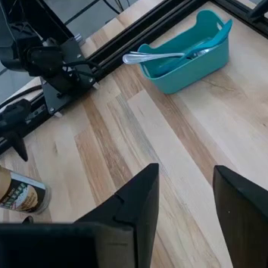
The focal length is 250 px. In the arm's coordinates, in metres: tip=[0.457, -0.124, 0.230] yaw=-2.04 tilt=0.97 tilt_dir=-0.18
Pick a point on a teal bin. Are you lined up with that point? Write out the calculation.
Teal bin: at (183, 48)
Spot straight below the gripper: (249, 244)
Gap right in the picture ≈ -0.060 m
Gap up in the picture ≈ 0.342 m
Picture right, in the arm's axes = (cos(yaw), sin(yaw)) = (cos(-2.04), sin(-2.04)) = (-0.452, -0.892)
Picture up, in the arm's axes = (-sin(yaw), cos(yaw)) = (0.892, -0.452)
Move = gap right · picture right + gap up · picture up = -0.060 · (-0.452, -0.892) + 0.342 · (0.892, -0.452) = (0.332, -0.101) m
New position = tip + move = (0.457, -0.124) + (0.332, -0.101) = (0.789, -0.225) m
Length of the move = √(0.332² + (-0.101)²) = 0.347 m
Lined up (within 0.02 m)? 0.347 ≥ 0.02, so no
